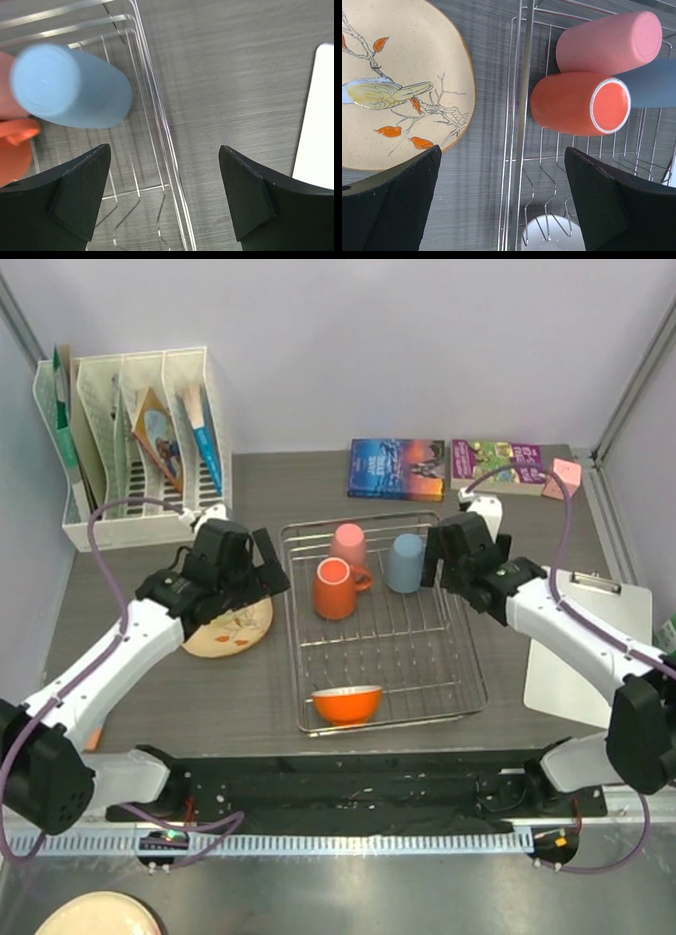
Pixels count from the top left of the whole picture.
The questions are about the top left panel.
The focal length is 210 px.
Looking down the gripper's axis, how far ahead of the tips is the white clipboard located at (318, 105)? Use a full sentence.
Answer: Counting only the direction the gripper points, the white clipboard located at (318, 105) is ahead of the jaw tips by 10.8 cm.
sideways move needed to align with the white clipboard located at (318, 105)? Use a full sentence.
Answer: In the left-right direction, the white clipboard located at (318, 105) is displaced from the claw by 19.8 cm to the right.
